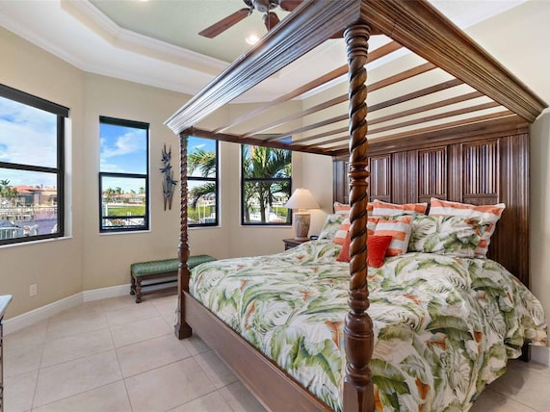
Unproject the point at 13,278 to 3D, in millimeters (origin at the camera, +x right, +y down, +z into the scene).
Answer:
(-2556, 714, 2970)

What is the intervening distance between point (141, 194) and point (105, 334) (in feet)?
6.45

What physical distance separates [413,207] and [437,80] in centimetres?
124

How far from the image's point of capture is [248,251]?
4709 millimetres

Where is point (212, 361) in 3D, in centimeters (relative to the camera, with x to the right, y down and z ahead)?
(-49, 123, 235)

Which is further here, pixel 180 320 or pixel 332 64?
pixel 332 64

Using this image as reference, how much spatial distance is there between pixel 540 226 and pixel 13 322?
4751mm

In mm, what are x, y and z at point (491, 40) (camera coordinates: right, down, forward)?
(1851, -1409, 2438)

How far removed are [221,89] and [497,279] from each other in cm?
230

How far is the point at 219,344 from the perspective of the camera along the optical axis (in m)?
2.12

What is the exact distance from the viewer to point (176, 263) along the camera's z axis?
3.94 metres

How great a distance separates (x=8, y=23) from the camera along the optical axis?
2815mm

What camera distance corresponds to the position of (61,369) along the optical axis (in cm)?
225

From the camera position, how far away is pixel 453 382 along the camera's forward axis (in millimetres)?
1343

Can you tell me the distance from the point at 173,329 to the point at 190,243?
1.74 metres

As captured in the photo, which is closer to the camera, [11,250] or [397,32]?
[397,32]

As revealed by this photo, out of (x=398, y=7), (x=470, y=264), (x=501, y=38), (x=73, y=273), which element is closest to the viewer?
(x=398, y=7)

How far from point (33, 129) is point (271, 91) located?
9.57ft

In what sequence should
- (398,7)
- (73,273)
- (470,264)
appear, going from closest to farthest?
1. (398,7)
2. (470,264)
3. (73,273)

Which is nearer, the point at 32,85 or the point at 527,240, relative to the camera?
the point at 527,240

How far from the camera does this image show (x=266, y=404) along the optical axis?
5.16ft

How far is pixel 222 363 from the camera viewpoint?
2.32 meters

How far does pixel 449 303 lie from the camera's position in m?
1.56
